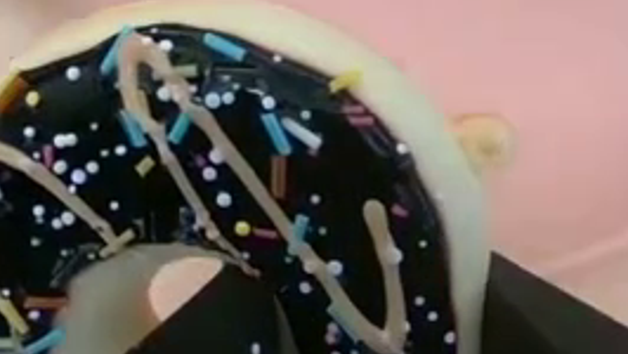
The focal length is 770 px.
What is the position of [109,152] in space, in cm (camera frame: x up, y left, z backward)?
(0.3, 2.3, -8.5)

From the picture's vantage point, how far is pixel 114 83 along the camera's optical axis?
0.273 ft

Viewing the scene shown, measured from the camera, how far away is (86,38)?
85 millimetres

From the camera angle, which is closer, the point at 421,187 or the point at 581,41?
the point at 421,187

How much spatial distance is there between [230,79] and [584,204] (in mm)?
133

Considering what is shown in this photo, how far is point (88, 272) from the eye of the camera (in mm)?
90

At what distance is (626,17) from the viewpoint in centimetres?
19.8

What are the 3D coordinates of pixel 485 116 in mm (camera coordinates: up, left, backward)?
(16, -45, -204)

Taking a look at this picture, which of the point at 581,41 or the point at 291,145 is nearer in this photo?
the point at 291,145

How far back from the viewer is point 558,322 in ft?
0.268

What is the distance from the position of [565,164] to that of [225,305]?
13.3cm

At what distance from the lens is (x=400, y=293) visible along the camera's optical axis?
3.37 inches

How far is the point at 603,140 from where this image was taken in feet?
0.641

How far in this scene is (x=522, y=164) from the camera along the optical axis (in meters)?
0.199

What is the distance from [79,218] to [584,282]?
0.517 ft

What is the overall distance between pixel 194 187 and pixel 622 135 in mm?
143

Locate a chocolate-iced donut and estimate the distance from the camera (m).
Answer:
(341, 225), 0.084 m
